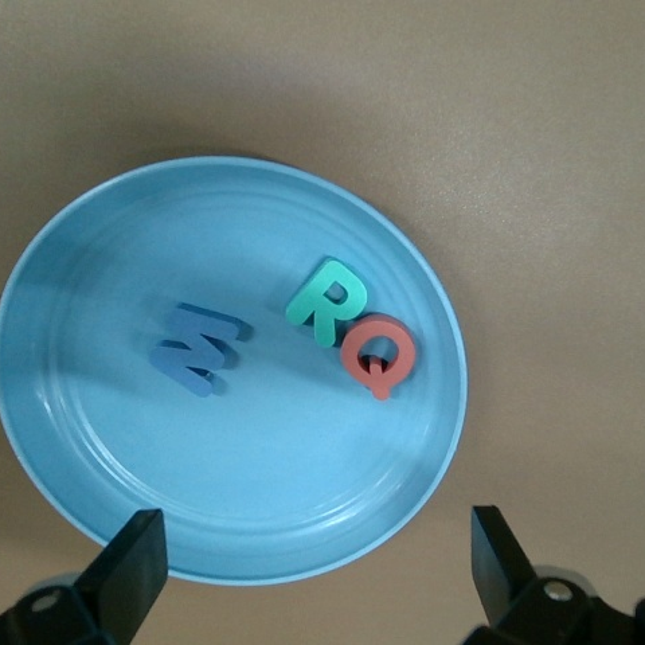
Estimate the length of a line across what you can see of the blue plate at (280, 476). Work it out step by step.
Real size ≈ 19.3 cm
Opposite edges: (14, 273), (446, 465)
Size in pixels = √((446 - 14)² + (465 - 273)²) = 473 px
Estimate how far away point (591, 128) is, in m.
0.214
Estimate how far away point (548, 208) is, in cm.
22.4
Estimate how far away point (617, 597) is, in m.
0.293
